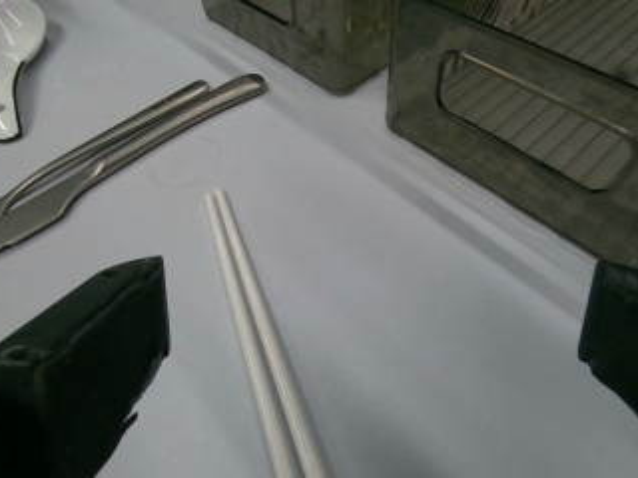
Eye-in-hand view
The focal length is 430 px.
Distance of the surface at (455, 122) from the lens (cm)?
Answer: 19.5 cm
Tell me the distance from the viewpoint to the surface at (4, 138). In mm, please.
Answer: 256 mm
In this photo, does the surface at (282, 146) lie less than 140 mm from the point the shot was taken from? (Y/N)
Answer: N
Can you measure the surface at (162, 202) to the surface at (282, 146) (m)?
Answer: 0.069 m
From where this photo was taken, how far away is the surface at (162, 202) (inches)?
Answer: 8.7 in
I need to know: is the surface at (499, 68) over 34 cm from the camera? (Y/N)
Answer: N
